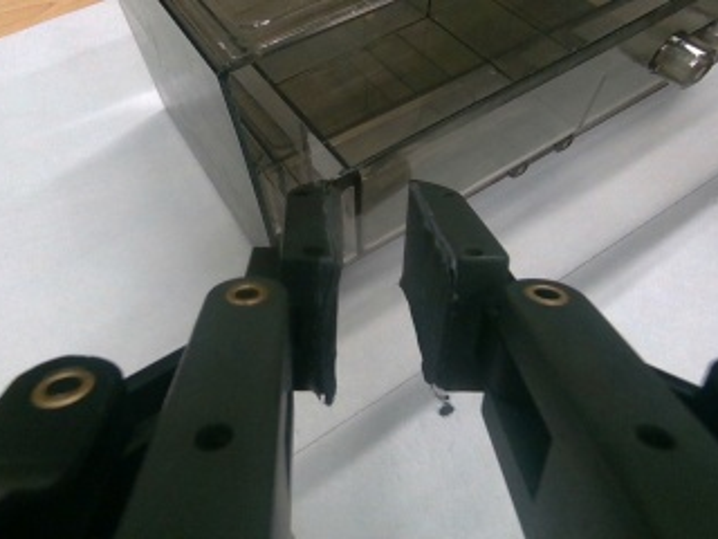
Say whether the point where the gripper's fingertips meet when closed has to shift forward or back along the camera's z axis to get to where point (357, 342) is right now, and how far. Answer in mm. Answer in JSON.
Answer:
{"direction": "forward", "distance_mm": 70}

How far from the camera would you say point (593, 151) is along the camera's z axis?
22.4 centimetres

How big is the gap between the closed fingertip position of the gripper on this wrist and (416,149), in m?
0.026

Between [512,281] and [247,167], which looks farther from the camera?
[247,167]

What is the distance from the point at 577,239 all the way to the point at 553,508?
0.159 m

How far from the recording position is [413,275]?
0.104 meters

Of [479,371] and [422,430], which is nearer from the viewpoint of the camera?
[479,371]

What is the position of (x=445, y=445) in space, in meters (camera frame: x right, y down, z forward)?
(0.028, 0.057, 0.160)

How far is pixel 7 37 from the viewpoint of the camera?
0.273 meters

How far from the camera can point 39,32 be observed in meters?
0.276

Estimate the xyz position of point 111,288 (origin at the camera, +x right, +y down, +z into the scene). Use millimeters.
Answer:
(-98, 8, 188)

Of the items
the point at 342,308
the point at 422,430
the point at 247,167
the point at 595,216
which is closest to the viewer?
the point at 247,167

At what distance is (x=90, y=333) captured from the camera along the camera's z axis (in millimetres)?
178

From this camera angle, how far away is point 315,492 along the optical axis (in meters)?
0.152

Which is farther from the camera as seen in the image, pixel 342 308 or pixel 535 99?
pixel 342 308

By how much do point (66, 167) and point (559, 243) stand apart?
0.222m

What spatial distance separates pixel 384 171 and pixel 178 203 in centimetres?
13.3

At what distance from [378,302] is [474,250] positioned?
4.09 inches

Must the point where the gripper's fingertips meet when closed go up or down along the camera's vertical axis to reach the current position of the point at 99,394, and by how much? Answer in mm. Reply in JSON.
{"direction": "down", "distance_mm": 20}

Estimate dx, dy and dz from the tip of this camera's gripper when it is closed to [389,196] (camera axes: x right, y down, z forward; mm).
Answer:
(7, -13, 8)

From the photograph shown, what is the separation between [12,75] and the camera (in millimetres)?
255

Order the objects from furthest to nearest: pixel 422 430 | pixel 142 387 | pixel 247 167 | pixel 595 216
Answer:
pixel 595 216
pixel 422 430
pixel 247 167
pixel 142 387

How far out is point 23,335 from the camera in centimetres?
17.7

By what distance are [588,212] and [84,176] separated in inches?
8.82

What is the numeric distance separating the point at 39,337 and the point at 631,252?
0.759 ft

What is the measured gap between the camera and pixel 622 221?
0.205 meters

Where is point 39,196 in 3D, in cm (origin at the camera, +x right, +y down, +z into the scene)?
(-14.4, -3.3, 21.2)
